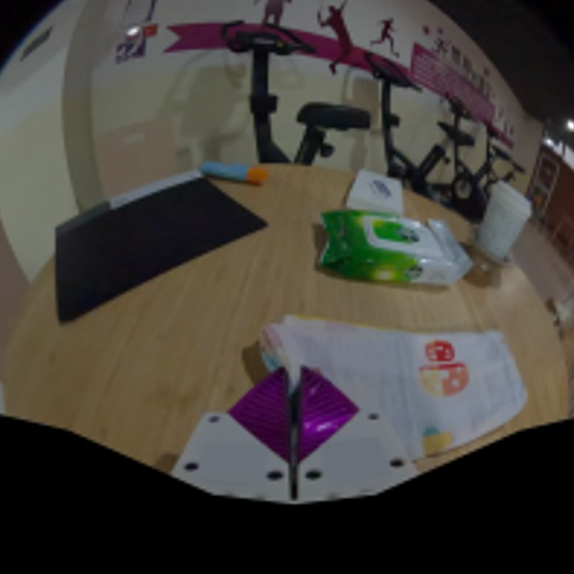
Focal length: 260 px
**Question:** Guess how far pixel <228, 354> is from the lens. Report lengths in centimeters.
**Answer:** about 22.0 cm

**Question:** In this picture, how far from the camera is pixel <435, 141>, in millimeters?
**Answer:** about 2383 mm

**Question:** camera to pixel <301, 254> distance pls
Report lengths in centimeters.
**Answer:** about 33.2 cm

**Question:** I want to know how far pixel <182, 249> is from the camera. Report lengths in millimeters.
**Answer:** about 310 mm

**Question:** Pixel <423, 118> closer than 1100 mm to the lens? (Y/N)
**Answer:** N

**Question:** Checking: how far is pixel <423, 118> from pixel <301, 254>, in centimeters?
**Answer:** about 297.3 cm

